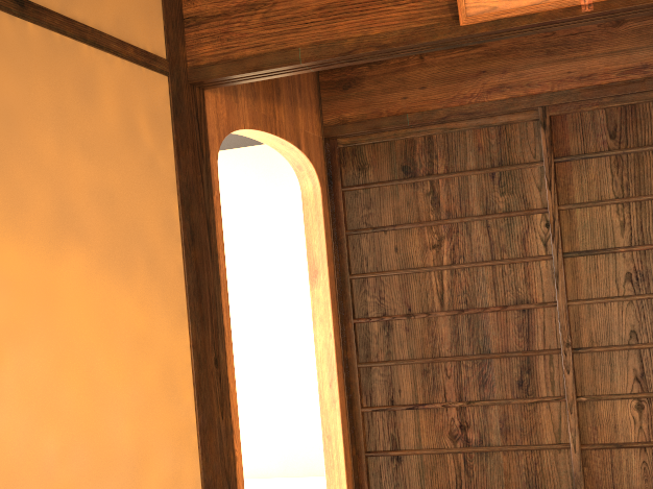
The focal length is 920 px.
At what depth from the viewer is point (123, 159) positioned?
101 inches

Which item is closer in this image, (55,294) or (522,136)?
(55,294)

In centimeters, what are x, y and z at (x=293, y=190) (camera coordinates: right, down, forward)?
(-25, -42, 723)

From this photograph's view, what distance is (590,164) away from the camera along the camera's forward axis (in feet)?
11.9

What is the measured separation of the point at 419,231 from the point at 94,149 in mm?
1783

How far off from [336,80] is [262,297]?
3.52 metres

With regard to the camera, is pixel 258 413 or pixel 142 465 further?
pixel 258 413

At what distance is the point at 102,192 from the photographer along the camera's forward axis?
2.46m

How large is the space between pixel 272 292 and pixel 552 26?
490 cm

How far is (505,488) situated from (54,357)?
7.18ft

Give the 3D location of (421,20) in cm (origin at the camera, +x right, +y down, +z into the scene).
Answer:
(28, -65, 267)

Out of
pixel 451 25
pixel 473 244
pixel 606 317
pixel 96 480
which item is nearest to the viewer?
pixel 96 480

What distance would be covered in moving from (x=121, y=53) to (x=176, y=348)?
2.76 ft

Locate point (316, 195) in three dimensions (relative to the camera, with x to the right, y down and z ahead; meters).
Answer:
(-0.04, -0.21, 3.94)

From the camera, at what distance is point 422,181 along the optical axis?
12.8 ft

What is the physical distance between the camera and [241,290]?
24.2ft

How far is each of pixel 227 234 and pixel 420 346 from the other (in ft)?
12.3

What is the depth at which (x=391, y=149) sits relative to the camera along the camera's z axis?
3973 millimetres

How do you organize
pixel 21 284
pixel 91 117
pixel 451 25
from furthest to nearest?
pixel 451 25 → pixel 91 117 → pixel 21 284

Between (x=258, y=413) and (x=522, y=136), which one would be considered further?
(x=258, y=413)

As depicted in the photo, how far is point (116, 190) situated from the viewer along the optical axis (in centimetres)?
252

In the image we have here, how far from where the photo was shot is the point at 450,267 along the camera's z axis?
3843mm

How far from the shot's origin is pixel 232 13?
9.49 feet
